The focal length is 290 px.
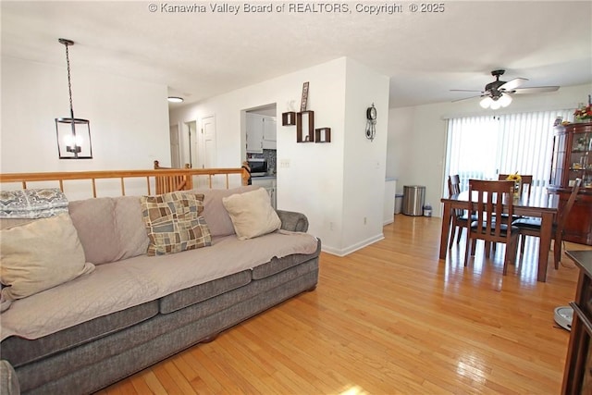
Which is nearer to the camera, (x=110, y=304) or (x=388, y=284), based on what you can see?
(x=110, y=304)

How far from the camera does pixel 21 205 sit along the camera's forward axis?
67.6 inches

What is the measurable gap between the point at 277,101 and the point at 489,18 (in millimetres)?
2639

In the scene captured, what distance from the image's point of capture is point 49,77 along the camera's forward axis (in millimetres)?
3727

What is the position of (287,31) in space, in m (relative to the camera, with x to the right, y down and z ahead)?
(-0.08, -1.55, 2.69)

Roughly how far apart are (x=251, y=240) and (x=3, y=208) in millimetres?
1553

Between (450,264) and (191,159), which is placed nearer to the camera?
(450,264)

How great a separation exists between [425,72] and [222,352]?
406 cm

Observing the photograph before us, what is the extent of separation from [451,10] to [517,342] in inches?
98.5

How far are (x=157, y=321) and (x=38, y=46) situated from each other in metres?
3.46

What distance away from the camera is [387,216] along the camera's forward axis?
18.1ft

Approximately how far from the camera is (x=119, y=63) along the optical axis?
3637mm

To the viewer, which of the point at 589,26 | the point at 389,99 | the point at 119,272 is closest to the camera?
the point at 119,272

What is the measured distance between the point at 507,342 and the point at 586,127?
12.9 ft

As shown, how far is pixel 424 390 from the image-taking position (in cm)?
153

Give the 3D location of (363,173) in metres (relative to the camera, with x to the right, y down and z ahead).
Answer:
(0.92, -0.33, 3.95)

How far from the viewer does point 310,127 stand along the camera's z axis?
3746mm

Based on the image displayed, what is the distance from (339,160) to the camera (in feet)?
11.7

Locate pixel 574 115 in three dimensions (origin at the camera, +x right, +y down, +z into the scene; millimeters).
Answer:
(4102, -1211, 4234)

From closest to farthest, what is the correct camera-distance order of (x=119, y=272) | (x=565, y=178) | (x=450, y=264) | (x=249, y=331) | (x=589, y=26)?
(x=119, y=272)
(x=249, y=331)
(x=589, y=26)
(x=450, y=264)
(x=565, y=178)

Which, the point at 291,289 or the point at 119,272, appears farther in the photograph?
the point at 291,289

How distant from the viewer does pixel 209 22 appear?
99.7 inches

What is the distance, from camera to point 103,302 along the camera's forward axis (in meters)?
1.42
